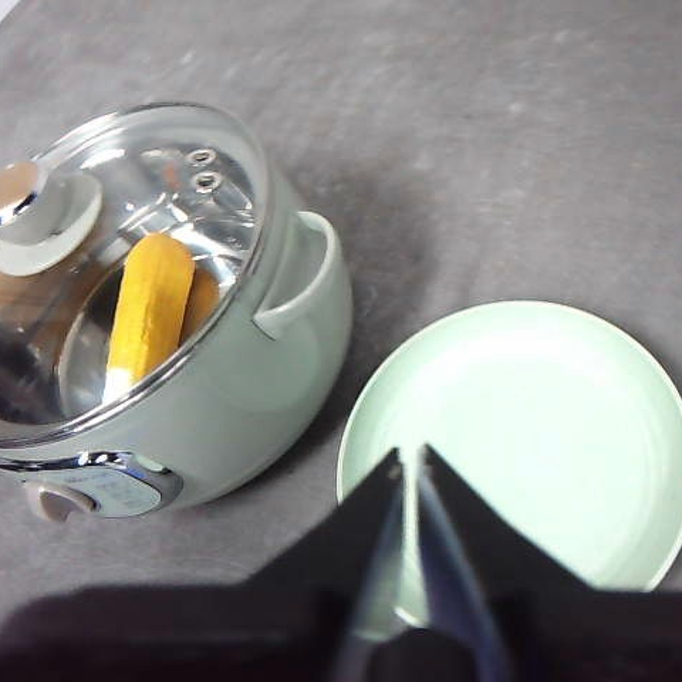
> Is the plate at x=553, y=412 right or left of the gripper's fingertips from this viewpoint?
right
> The corn at x=159, y=269: which way does the plate at x=553, y=412 have to move to get there, right or left?
left
> To get to the lid at x=175, y=169, must the plate at x=553, y=412 move right or left in the picture?
left
> Would going 100 mm forward leave the gripper's fingertips short of the corn at x=159, y=269? (yes/no)
Yes
> Tell me whether the plate at x=553, y=412 needs to go down or up in the image to reach the corn at x=159, y=269.
up
